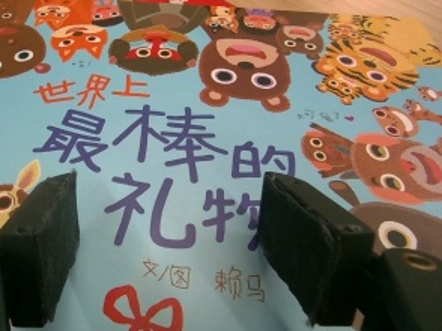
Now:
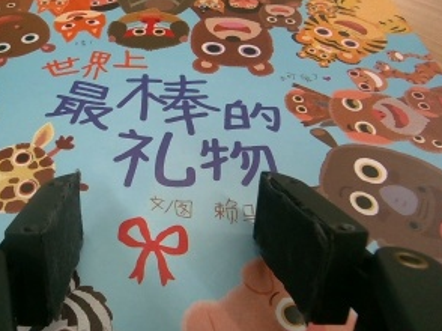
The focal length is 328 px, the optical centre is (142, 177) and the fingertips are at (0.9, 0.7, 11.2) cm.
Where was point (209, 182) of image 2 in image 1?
[211, 244]
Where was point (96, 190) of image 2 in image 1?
[83, 248]
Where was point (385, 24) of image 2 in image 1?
[417, 54]
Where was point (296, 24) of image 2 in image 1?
[317, 51]
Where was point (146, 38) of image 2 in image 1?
[150, 60]
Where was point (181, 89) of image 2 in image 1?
[185, 125]
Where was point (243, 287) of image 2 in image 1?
out of view
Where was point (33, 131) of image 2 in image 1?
[18, 170]
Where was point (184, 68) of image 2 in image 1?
[190, 99]
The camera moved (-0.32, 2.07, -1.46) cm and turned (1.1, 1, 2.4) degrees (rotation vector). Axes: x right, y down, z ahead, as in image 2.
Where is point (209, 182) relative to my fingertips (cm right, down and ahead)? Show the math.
Match in image 1: (211, 244)
Lens distortion: small
Corrected for the turn = (211, 244) rotated by (-1.1, -1, -2.4) degrees = (208, 247)
Shift in y = 247 - 182 = 65 px
Pixels from centre = 247 - 177 = 70 px
Depth = (focal length × move down - pixels from centre × move ahead) / shift = (328 × 2.07 - 70 × (-1.46)) / 65 = (678.96 - (-102.2)) / 65 = 781.16 / 65 = 12.0 cm
Right of the camera = (x - centre x) × depth / focal length = (209 - 142) × 12.0 / 328 = 2.5 cm
Down from the camera = (y - centre y) × depth / focal length = (182 - 177) × 12.0 / 328 = 0.2 cm
From the fingertips = (right, down, depth) - fingertips = (2.5, 0.2, 12.0) - (0.9, 0.7, 11.2) = (1.6, -0.5, 0.8) cm
Between the fingers? maybe
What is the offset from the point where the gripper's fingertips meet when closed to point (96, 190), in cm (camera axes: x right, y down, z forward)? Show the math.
Match in image 1: (83, 248)
Lens distortion: small
Corrected for the turn = (83, 248) rotated by (-1.1, -1, -2.4) degrees = (80, 257)
Shift in y = 257 - 190 = 67 px
Pixels from centre = 257 - 177 = 80 px
Depth = (focal length × move down - pixels from centre × move ahead) / shift = (328 × 2.07 - 80 × (-1.46)) / 67 = (678.96 - (-116.8)) / 67 = 795.76 / 67 = 11.9 cm
Right of the camera = (x - centre x) × depth / focal length = (96 - 142) × 11.9 / 328 = -1.7 cm
Down from the camera = (y - centre y) × depth / focal length = (190 - 177) × 11.9 / 328 = 0.5 cm
From the fingertips = (right, down, depth) - fingertips = (-1.7, 0.5, 11.9) - (0.9, 0.7, 11.2) = (-2.6, -0.2, 0.7) cm
Between the fingers? maybe
